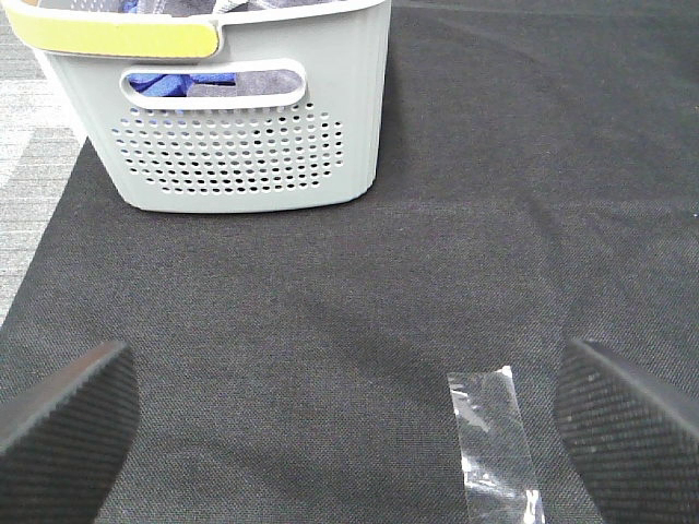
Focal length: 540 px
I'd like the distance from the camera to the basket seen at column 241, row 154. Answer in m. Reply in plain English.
The distance between the lens and the basket seen at column 241, row 154 is 0.412 m.
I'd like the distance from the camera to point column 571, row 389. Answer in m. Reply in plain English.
The distance between the lens and point column 571, row 389 is 0.115 m.
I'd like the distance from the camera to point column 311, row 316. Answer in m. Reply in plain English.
The distance between the lens and point column 311, row 316 is 0.404 m.
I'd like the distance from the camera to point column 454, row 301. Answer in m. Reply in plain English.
The distance between the lens and point column 454, row 301 is 0.411 m.
